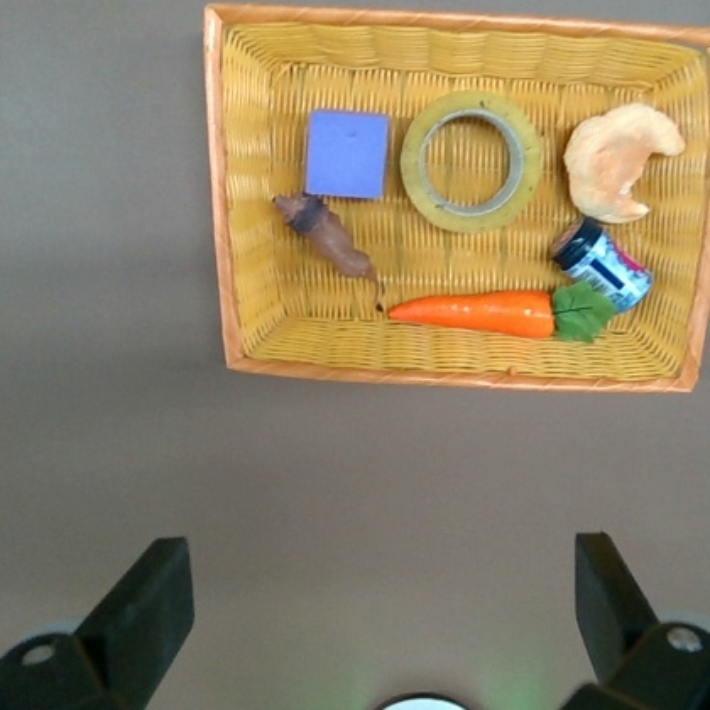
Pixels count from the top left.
- Camera frame vertical offset sign from the gripper's centerline for the tape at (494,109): up
- Euclidean distance to the yellow wicker basket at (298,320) from fingertips: 43.4 cm
- hand lateral shift for the tape: right 6.5 cm
